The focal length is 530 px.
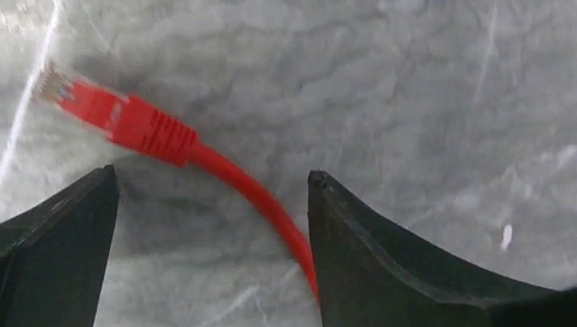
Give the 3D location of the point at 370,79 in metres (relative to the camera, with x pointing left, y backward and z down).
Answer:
(-0.024, -0.157, -0.025)

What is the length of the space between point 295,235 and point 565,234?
91 millimetres

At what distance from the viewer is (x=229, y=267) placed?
0.17m

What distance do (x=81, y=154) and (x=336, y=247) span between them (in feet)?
0.27

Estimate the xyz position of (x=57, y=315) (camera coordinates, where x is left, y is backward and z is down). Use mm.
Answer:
(44, -98, 29)

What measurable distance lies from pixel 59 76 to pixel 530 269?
0.531ft

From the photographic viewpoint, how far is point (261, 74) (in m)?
0.15

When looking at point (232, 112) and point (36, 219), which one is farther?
point (232, 112)

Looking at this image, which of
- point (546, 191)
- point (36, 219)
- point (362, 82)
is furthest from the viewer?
point (546, 191)

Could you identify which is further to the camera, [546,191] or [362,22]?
[546,191]

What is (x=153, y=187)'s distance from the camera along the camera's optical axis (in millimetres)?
153

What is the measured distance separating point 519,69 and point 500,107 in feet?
0.04

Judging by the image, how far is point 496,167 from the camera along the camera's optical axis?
17.4 cm

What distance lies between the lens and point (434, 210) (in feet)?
0.57

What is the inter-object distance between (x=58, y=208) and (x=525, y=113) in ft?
0.46

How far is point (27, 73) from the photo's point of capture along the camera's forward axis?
13.6 cm

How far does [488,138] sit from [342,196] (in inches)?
2.79

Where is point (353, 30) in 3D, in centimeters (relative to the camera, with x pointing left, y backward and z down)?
(-1.8, -15.2, -3.8)

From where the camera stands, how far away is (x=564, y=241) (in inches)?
7.36

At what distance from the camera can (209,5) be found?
0.464 feet

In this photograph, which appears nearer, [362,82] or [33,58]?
[33,58]

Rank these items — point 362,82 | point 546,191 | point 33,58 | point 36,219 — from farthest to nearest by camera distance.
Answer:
1. point 546,191
2. point 362,82
3. point 33,58
4. point 36,219

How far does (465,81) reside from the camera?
0.16m
